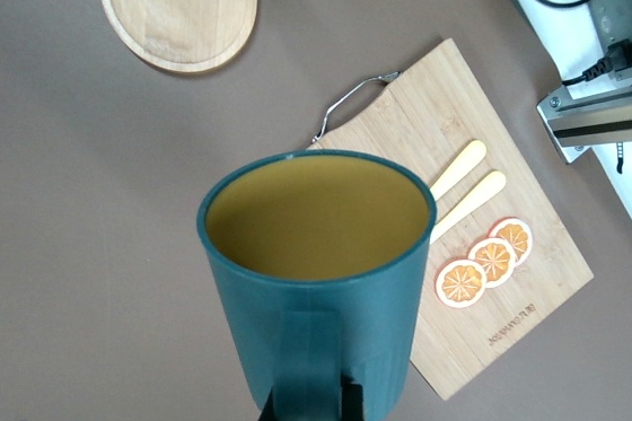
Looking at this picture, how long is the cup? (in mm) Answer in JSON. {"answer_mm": 108}
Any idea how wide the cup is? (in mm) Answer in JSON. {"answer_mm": 66}
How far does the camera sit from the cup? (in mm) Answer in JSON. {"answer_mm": 178}
